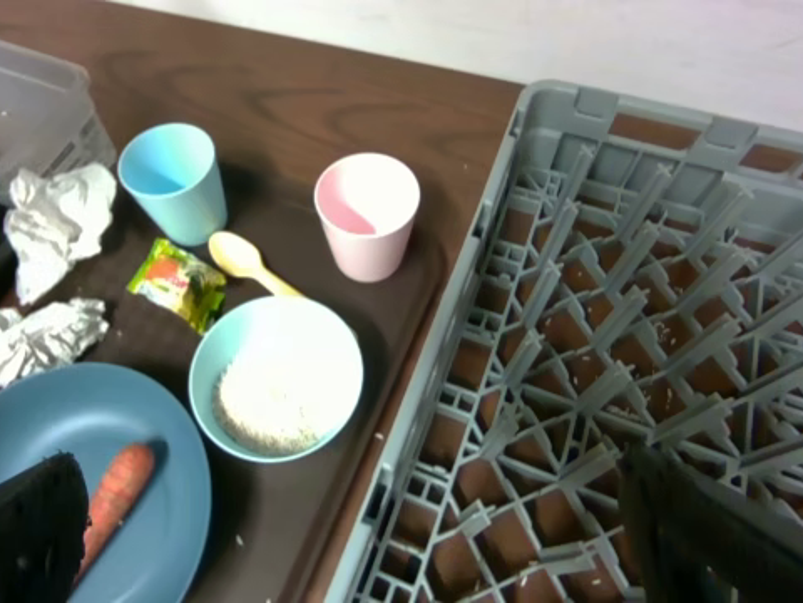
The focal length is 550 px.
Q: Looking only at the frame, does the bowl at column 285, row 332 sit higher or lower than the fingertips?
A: higher
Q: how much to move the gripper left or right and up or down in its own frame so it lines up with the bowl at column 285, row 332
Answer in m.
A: 0.044 m to the left and 0.124 m down
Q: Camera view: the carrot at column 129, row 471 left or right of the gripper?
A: left
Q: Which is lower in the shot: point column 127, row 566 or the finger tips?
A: point column 127, row 566
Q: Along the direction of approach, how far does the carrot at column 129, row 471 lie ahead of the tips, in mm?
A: approx. 213 mm
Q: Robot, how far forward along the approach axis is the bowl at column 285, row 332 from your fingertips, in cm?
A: approx. 29.4 cm
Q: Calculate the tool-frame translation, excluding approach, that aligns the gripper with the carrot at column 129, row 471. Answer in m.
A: 0.145 m to the left and 0.188 m down
